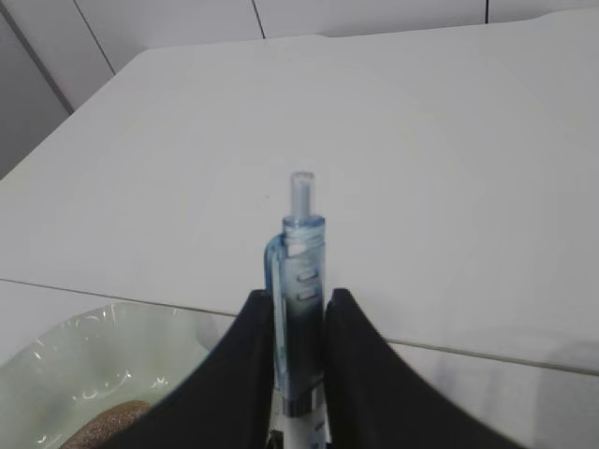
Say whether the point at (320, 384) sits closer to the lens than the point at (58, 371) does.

Yes.

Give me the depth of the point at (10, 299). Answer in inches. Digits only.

20.8

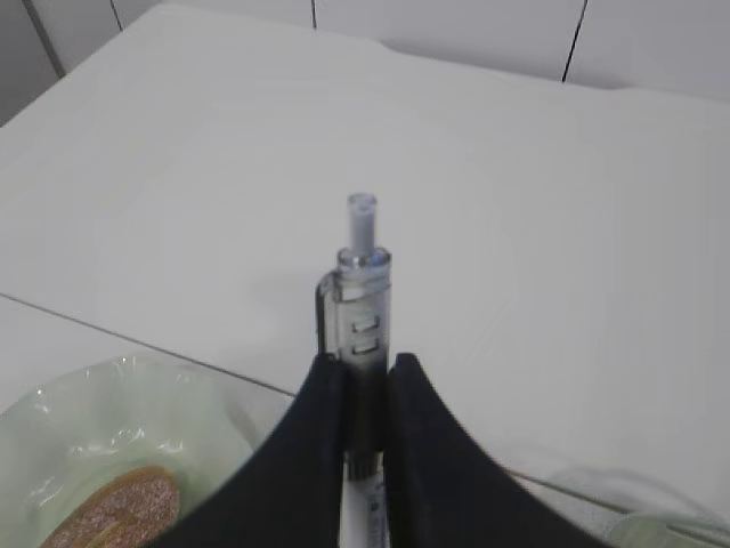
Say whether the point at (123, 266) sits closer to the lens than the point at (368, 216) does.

No.

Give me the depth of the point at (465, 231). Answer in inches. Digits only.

25.0

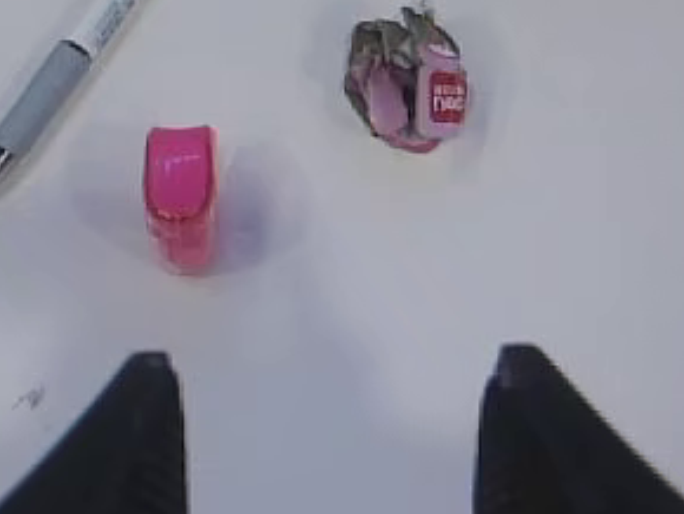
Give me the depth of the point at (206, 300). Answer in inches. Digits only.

13.4

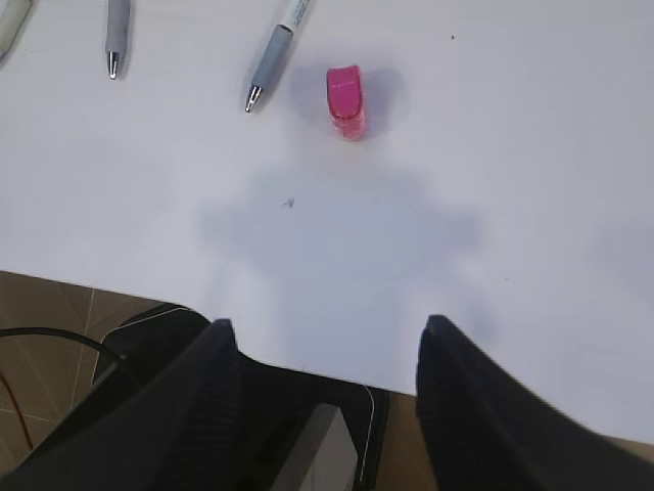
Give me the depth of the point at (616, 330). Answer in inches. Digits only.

10.8

